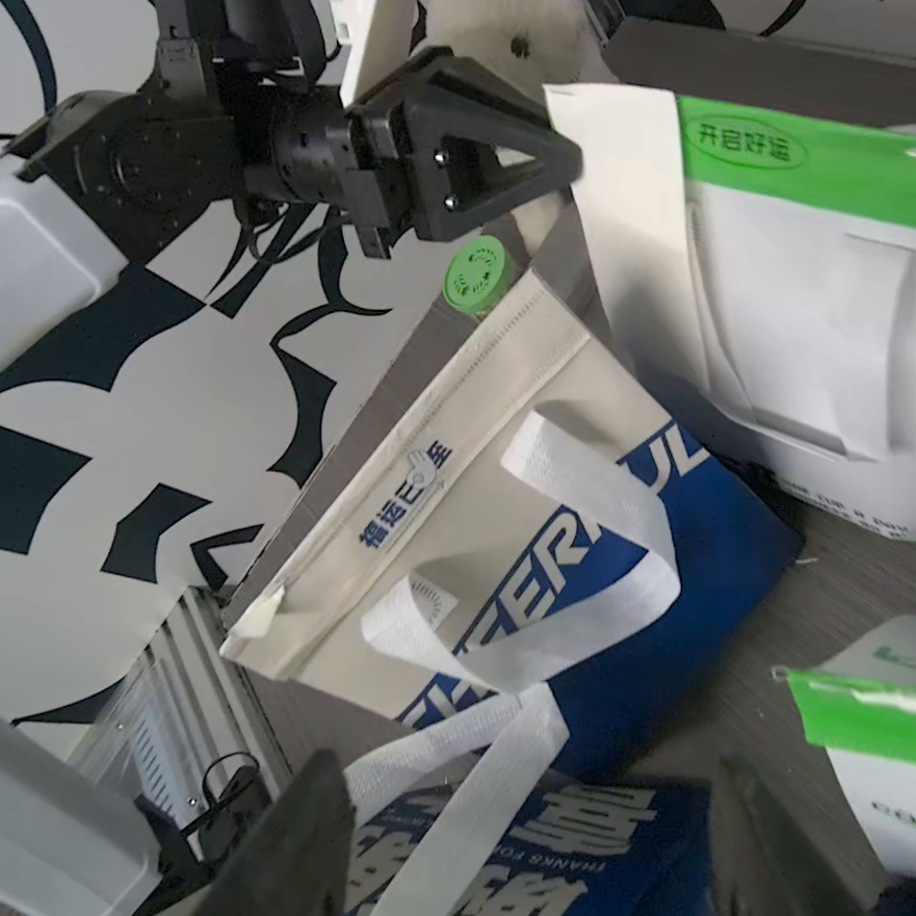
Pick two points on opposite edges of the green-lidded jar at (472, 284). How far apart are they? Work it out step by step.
True span ≈ 6.6 cm
Edges: (455, 309), (501, 244)
Span in pixels = √((501 - 455)² + (309 - 244)²) = 80 px
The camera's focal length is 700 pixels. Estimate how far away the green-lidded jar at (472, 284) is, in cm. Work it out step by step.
Distance = focal length × true span / span in pixels = 700 × 6.6 / 80 = 57.8 cm
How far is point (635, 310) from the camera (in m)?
0.35
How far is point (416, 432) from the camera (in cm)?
27.9
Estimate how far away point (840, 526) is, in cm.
41.8
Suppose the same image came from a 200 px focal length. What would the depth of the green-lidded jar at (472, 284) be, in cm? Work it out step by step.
Distance = focal length × true span / span in pixels = 200 × 6.6 / 80 = 16.5 cm
